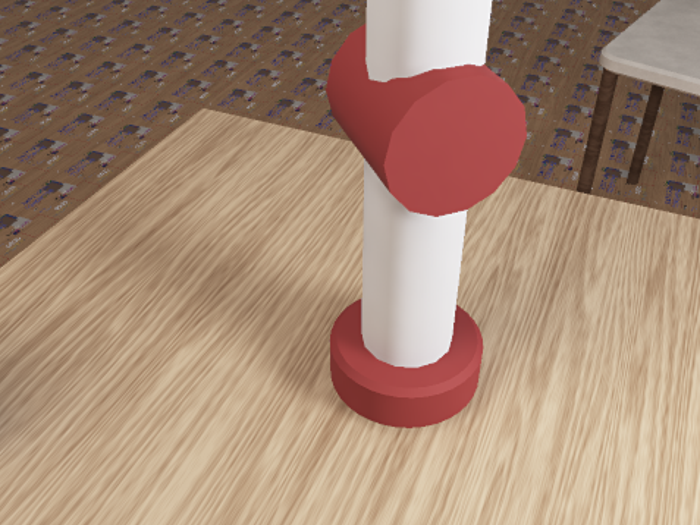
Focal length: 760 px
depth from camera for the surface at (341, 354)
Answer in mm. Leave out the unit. 461
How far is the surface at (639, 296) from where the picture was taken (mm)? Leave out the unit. 555
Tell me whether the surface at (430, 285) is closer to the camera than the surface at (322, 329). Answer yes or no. yes
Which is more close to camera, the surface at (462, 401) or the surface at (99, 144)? surface at (462, 401)
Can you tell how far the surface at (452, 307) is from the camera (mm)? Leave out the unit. 440
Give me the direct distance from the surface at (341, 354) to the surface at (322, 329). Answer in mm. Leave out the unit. 69
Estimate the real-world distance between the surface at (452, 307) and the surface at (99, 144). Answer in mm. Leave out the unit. 1713
